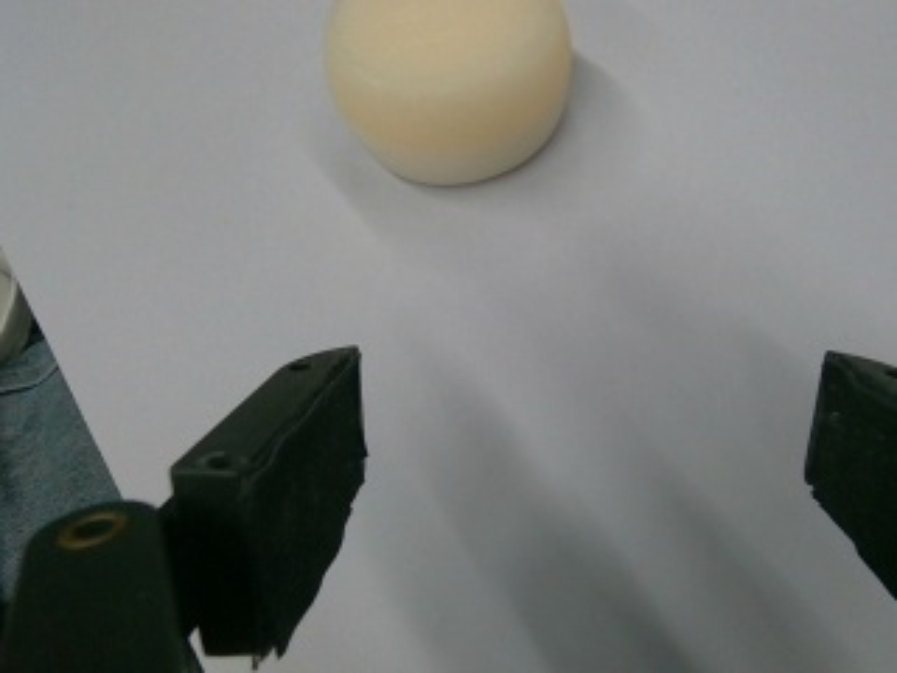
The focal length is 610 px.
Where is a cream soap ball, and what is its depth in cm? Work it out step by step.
Location: (447, 85)
Opposite edges: (334, 93), (567, 93)
Span in the image = 567 - 334 = 233 px
True span ≈ 6.1 cm
Depth = focal length · true span / span in the image = 610 · 6.1 / 233 = 16.0 cm
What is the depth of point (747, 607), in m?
0.127
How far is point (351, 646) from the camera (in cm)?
13.0
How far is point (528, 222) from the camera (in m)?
0.165
